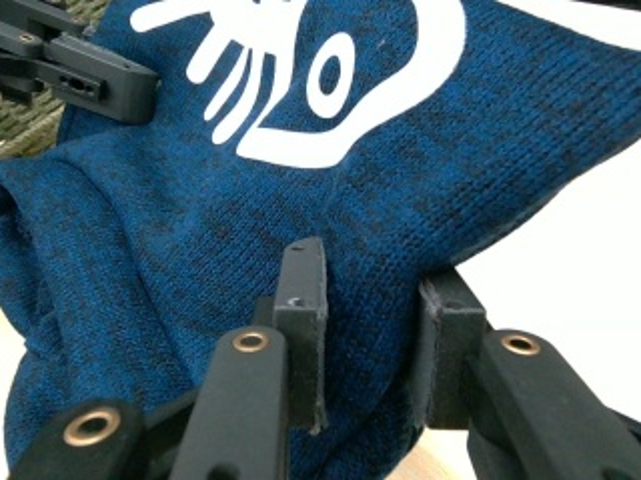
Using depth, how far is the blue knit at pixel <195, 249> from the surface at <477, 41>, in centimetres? 8.6 centimetres
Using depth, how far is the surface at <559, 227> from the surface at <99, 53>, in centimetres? 27.5 centimetres
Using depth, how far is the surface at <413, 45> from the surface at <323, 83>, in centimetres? 2.9 centimetres
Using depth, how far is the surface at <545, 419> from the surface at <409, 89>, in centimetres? 6.3 centimetres
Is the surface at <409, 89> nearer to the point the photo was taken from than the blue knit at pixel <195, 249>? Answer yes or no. yes
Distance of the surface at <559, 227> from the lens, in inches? 11.1 inches
